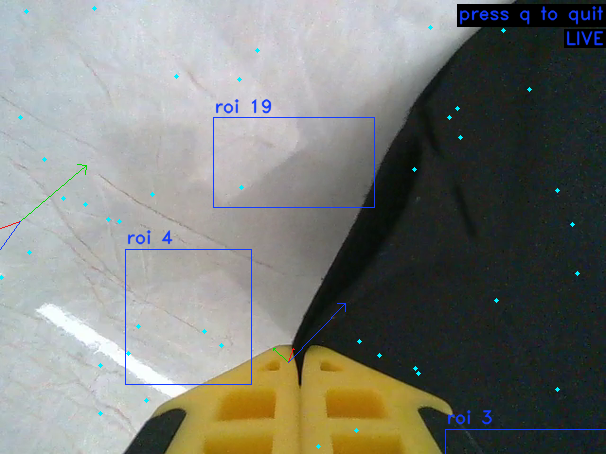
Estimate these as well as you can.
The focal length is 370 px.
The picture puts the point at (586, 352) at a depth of 25.3 centimetres.
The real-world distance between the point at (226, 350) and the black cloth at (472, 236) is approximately 14.6 centimetres.
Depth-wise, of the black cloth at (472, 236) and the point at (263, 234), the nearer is the point at (263, 234).
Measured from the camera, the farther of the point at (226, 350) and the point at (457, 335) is the point at (457, 335).
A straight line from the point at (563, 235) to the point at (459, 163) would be 9.4 centimetres long.
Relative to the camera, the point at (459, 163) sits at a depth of 19.9 centimetres.
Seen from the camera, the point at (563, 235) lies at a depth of 23.0 centimetres.
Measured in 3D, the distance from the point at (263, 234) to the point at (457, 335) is 13.4 centimetres.
